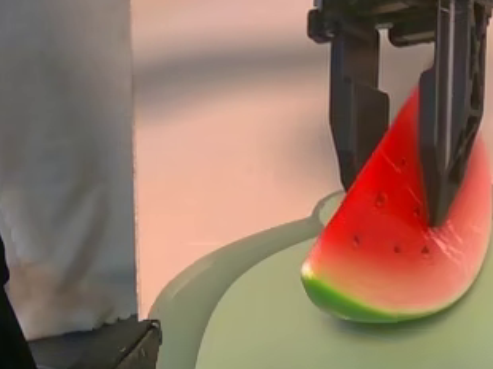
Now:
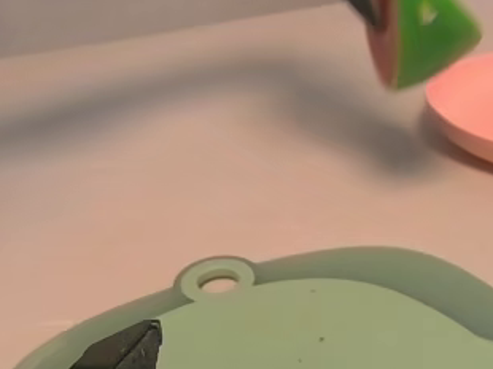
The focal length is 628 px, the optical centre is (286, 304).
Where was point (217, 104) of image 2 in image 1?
hidden
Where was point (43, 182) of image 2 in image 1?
[190, 104]
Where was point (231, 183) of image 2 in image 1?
hidden
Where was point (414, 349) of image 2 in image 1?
out of view
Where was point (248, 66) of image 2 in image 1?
out of view
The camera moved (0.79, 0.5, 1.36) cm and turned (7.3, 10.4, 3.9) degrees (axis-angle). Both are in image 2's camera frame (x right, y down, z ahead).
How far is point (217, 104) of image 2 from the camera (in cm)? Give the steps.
Same point in image 1: hidden, so can't triangulate
Depth by eye ~ 48.4 cm
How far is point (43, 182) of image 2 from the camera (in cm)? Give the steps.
Same point in image 1: (190, 104)
Lens distortion: small
Corrected for the turn = (190, 104) rotated by (-7.3, -10.4, -3.9) degrees = (63, 193)
Parallax in x = 63 - 43 = 20 px
Pixels from centre = 63 - 286 = -223 px
Depth = (focal length * move right - pixels from centre * move ahead) / parallax = (628 * 0.79 - (-223) * 1.36) / 20 = (496.12 - (-303.28)) / 20 = 799.4 / 20 = 40.0 cm
